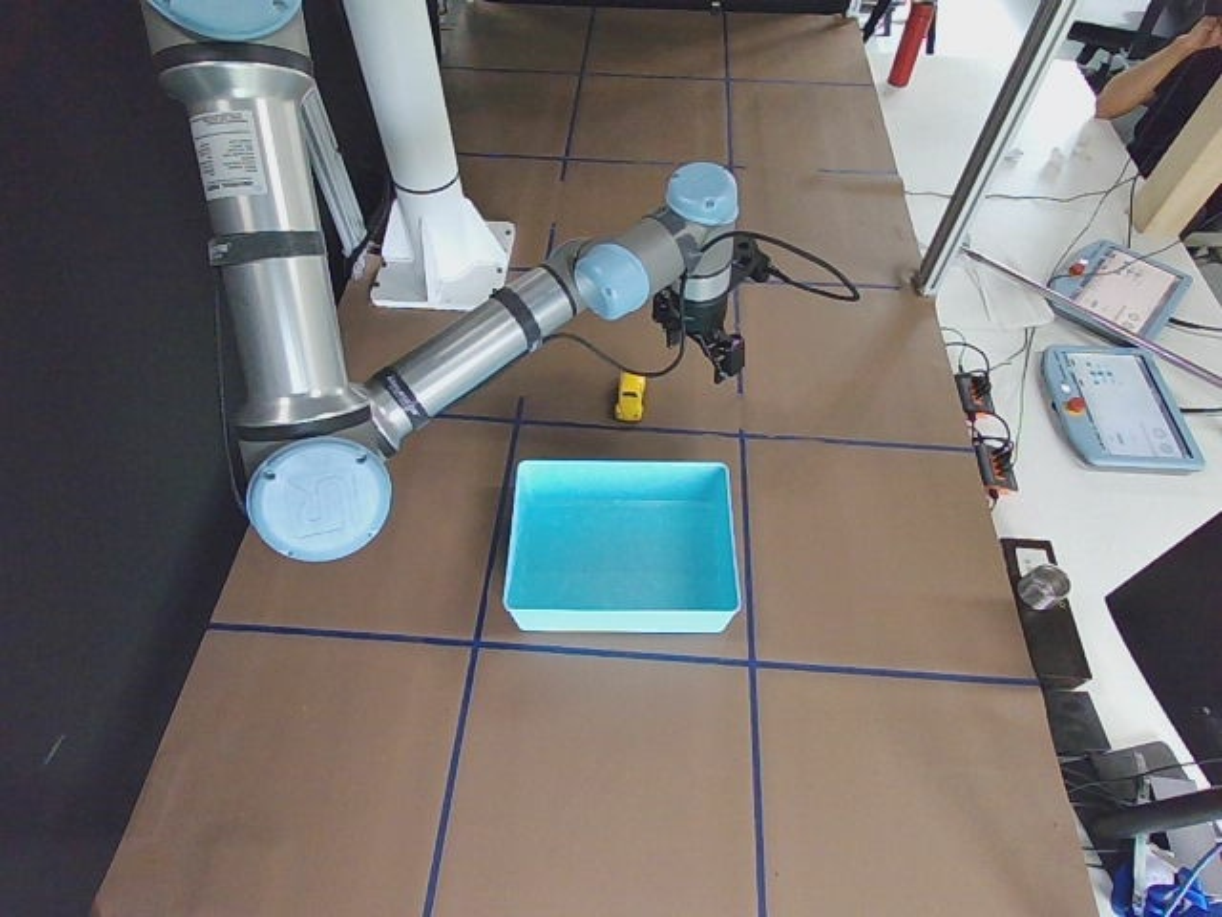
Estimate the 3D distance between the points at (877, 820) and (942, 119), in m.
1.90
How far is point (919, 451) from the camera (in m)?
1.22
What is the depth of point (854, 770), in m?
0.93
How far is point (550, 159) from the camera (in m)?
1.71
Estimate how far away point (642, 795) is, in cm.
91.0
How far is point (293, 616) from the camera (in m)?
1.05
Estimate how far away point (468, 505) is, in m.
1.16
